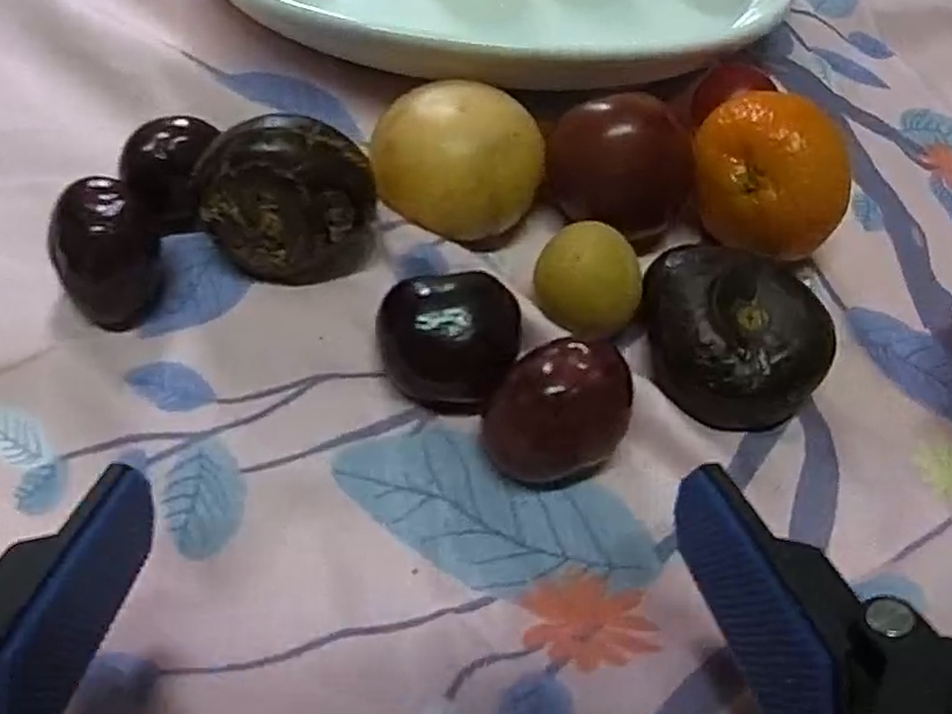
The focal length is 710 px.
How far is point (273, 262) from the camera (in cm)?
16.9
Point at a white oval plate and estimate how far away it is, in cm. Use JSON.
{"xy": [608, 21], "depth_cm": 25.0}
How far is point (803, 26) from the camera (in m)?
0.266
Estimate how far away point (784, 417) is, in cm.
14.5
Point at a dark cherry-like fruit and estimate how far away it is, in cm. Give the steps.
Location: (557, 418)
Endpoints: (487, 412), (630, 412)
Apparent size = 630 - 487 = 143 px
Actual size ~ 2.8 cm
Depth = focal length * actual size / apparent size = 710 * 2.8 / 143 = 13.9 cm
